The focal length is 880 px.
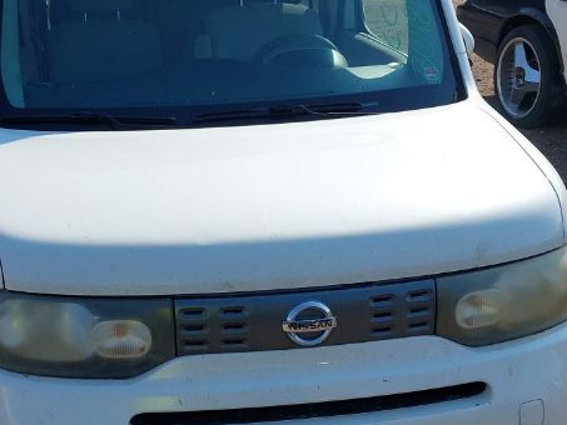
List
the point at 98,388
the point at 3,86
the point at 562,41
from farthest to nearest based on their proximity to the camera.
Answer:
the point at 562,41 → the point at 3,86 → the point at 98,388

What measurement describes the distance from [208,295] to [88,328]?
0.31m

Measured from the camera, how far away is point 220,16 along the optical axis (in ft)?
10.7

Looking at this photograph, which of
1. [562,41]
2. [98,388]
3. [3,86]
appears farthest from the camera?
[562,41]

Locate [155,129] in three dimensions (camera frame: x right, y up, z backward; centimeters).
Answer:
(-42, 27, -285)

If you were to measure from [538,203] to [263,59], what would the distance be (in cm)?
115

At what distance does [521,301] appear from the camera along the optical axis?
236 cm

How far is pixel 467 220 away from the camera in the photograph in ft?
7.67

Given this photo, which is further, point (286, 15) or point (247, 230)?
point (286, 15)

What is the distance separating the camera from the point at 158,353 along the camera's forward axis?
2.13 m

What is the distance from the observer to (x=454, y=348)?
7.49 feet

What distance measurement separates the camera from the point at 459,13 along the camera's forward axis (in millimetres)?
7744

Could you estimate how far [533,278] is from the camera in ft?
7.81

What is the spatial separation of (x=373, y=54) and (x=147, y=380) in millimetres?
1677

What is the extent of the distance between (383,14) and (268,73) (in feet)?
2.05

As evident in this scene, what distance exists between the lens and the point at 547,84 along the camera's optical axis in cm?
671

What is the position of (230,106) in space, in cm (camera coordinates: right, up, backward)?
(-18, 35, -296)

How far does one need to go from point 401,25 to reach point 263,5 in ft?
1.73

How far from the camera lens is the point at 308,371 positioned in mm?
2179

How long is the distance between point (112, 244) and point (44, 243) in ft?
0.57

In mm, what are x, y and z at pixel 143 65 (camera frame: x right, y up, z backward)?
(-491, 514, -3070)

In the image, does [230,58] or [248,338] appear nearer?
[248,338]

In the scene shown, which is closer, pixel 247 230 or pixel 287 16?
pixel 247 230
